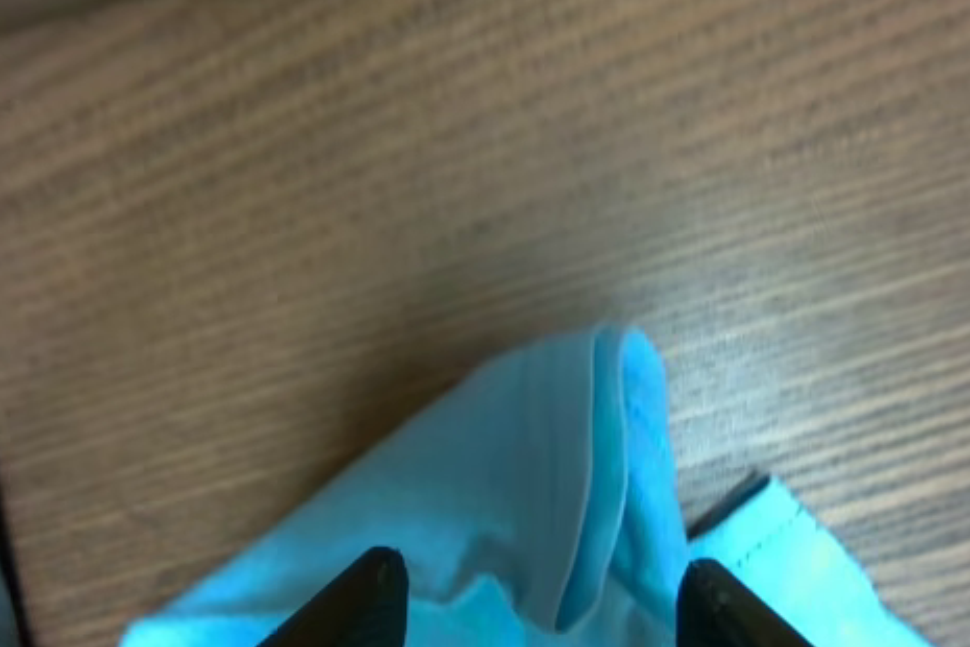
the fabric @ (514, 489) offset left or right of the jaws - Left by 0.6 cm.
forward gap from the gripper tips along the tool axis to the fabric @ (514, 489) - 3.8 cm.
